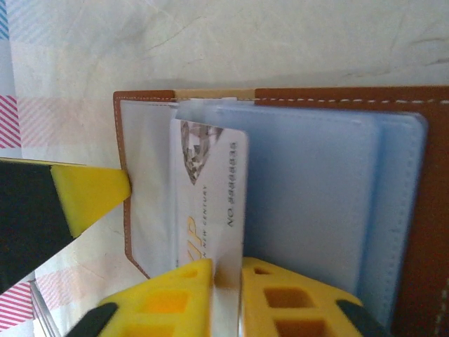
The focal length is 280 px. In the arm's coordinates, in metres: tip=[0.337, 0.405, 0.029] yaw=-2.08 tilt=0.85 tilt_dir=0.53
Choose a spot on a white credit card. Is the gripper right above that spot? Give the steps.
White credit card: pixel (209, 157)
Where the gripper would land: (225, 273)
Error right in the picture ≈ -0.004 m
Error up in the picture ≈ 0.039 m
Picture right, in the arm's axes = (cos(yaw), sin(yaw)) = (cos(-2.08), sin(-2.08)) = (-0.487, -0.873)
Picture up, in the arm's axes = (-sin(yaw), cos(yaw)) = (0.873, -0.487)
Move = error right × picture right + error up × picture up = -0.004 × (-0.487, -0.873) + 0.039 × (0.873, -0.487) = (0.036, -0.016) m
Goal = tip + move = (0.337, 0.405) + (0.036, -0.016) = (0.373, 0.389) m
Distance to move = √(0.036² + (-0.016)²) = 0.039 m
Lined up (within 0.02 m)? 0.039 ≥ 0.02, so no
